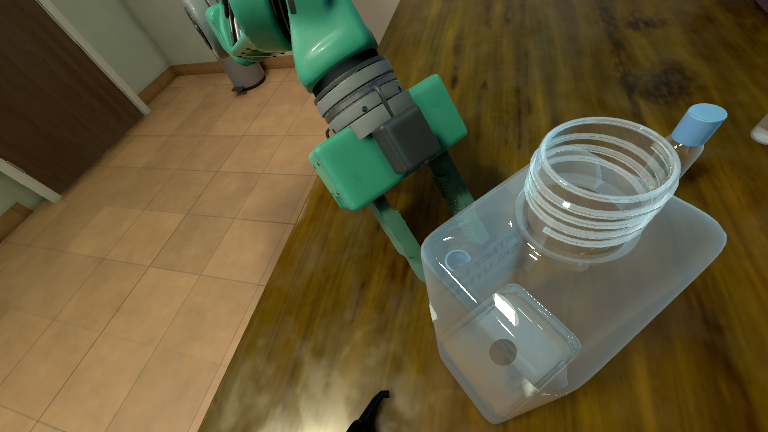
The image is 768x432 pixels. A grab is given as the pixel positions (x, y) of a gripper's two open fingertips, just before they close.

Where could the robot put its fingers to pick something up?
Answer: [[653, 133], [717, 154]]

